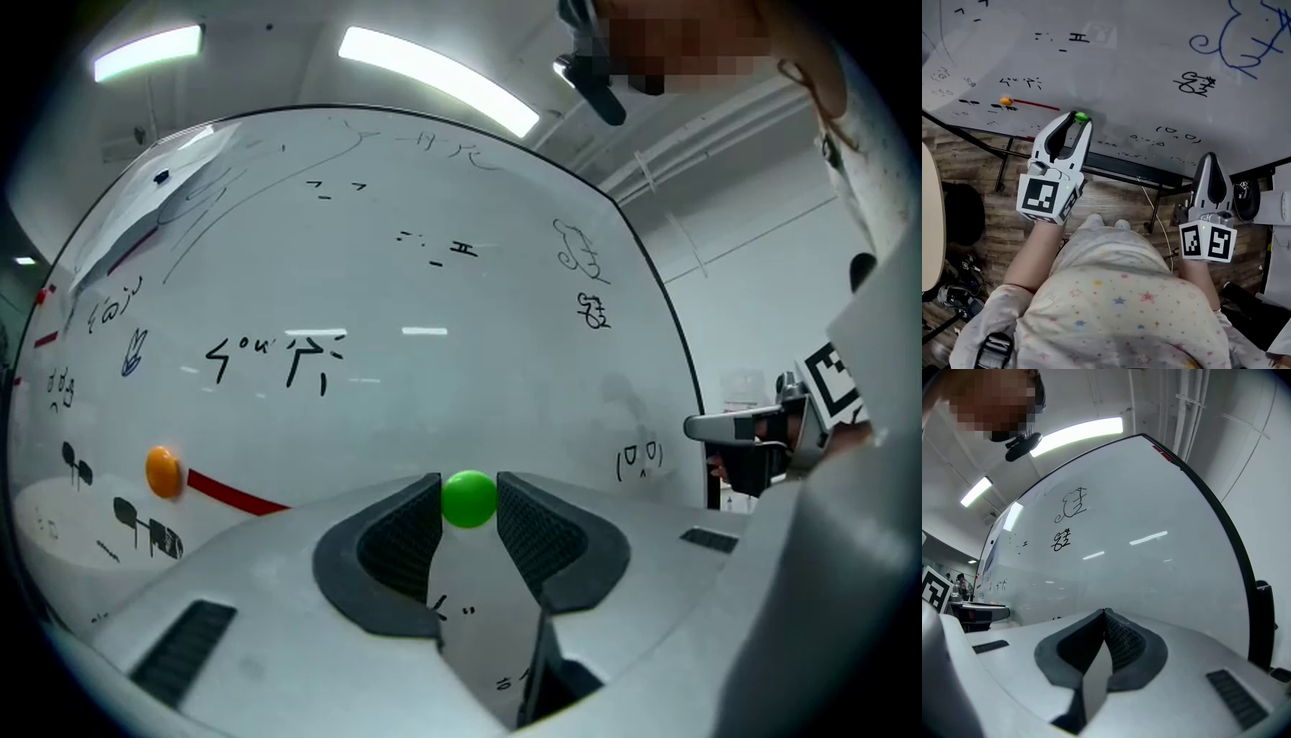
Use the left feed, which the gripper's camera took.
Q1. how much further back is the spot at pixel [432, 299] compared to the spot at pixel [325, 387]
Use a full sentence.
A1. Depth-wise, the spot at pixel [432, 299] exceeds the spot at pixel [325, 387] by 0.039 m.

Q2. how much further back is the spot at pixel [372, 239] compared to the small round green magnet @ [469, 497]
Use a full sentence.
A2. Depth-wise, the spot at pixel [372, 239] exceeds the small round green magnet @ [469, 497] by 0.040 m.

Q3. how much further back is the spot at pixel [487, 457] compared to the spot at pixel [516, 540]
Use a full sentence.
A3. Depth-wise, the spot at pixel [487, 457] exceeds the spot at pixel [516, 540] by 0.036 m.

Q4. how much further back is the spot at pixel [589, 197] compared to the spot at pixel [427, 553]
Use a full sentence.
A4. Depth-wise, the spot at pixel [589, 197] exceeds the spot at pixel [427, 553] by 0.263 m.

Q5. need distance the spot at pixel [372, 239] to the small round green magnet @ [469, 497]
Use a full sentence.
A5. A straight line from the spot at pixel [372, 239] to the small round green magnet @ [469, 497] would be 0.190 m long.

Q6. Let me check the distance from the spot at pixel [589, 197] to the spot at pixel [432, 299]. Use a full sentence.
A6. The 3D distance between the spot at pixel [589, 197] and the spot at pixel [432, 299] comes to 0.469 m.

